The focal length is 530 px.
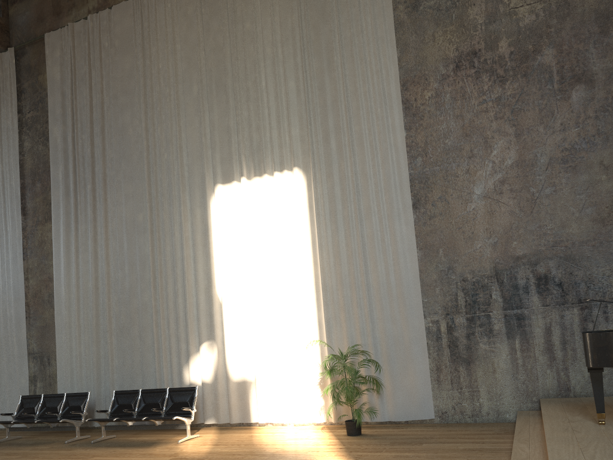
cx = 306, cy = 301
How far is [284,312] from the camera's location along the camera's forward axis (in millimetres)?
9154

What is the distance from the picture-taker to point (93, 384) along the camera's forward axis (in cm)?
1060

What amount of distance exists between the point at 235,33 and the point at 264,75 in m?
1.02

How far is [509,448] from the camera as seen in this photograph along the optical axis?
6079 millimetres

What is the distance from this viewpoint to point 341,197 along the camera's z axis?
8797mm

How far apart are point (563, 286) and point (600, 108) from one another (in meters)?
2.56

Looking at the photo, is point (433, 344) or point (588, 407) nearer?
point (588, 407)

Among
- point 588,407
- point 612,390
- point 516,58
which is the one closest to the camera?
point 588,407

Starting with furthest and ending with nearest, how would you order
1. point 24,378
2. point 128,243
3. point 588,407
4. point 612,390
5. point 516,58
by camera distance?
1. point 24,378
2. point 128,243
3. point 516,58
4. point 612,390
5. point 588,407

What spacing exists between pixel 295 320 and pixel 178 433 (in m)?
2.89

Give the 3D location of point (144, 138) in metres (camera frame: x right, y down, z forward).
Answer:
(-3.20, -3.22, 10.39)

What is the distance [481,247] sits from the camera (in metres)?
8.03

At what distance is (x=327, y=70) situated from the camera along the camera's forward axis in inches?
353

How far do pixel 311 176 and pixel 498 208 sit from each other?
10.2ft

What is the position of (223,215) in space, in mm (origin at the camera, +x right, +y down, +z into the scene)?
(-1522, -1564, 9655)

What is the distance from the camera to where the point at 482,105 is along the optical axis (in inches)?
319

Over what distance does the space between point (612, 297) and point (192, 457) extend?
6.18 m

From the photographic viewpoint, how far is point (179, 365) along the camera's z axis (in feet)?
32.4

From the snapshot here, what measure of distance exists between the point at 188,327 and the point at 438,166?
5.22 m

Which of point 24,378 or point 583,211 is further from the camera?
point 24,378

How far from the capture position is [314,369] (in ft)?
28.8

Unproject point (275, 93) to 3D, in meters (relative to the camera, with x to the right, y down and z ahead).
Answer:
(-0.55, -3.69, 9.35)

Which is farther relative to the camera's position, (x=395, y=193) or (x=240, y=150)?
(x=240, y=150)
